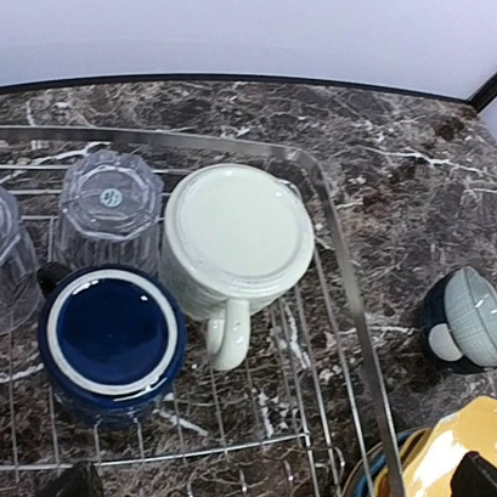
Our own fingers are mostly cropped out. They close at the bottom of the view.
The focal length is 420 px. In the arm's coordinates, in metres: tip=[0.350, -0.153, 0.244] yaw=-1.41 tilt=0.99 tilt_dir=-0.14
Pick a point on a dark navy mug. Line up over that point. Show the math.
Dark navy mug: pixel (111, 335)
Spot straight below the gripper: (150, 476)
Offset right in the picture ≈ -0.042 m
Offset up in the picture ≈ 0.072 m
Picture right, in the arm's axes = (cos(yaw), sin(yaw)) = (cos(-1.41), sin(-1.41)) = (0.160, -0.987)
Picture up, in the arm's axes = (-sin(yaw), cos(yaw)) = (0.987, 0.160)
Move = offset right · picture right + offset up · picture up = -0.042 · (0.160, -0.987) + 0.072 · (0.987, 0.160) = (0.064, 0.053) m
New position = tip + move = (0.350, -0.153) + (0.064, 0.053) = (0.414, -0.100) m
Distance to move = √(0.064² + 0.053²) = 0.083 m
Already lined up (within 0.02 m)? 0.083 ≥ 0.02, so no
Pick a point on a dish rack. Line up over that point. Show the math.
Dish rack: pixel (237, 464)
Spot straight below the gripper: (150, 476)
Offset right in the picture ≈ 0.069 m
Offset up in the picture ≈ 0.013 m
Picture right, in the arm's axes = (cos(yaw), sin(yaw)) = (cos(-1.41), sin(-1.41)) = (0.160, -0.987)
Picture up, in the arm's axes = (-sin(yaw), cos(yaw)) = (0.987, 0.160)
Move = offset right · picture right + offset up · picture up = 0.069 · (0.160, -0.987) + 0.013 · (0.987, 0.160) = (0.024, -0.066) m
New position = tip + move = (0.350, -0.153) + (0.024, -0.066) = (0.374, -0.219) m
Distance to move = √(0.024² + (-0.066)²) = 0.070 m
Already lined up (within 0.02 m)? 0.070 ≥ 0.02, so no
